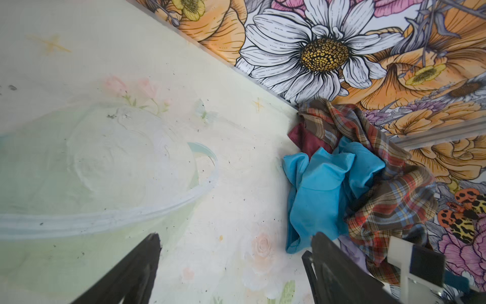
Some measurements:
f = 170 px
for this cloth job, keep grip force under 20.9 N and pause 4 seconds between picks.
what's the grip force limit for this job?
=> the grip force should stay under 20.9 N.
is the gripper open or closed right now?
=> it's open
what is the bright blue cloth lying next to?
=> a dark plaid cloth
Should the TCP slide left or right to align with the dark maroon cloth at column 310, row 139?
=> Right, that's it.
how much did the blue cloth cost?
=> can't tell from the photo
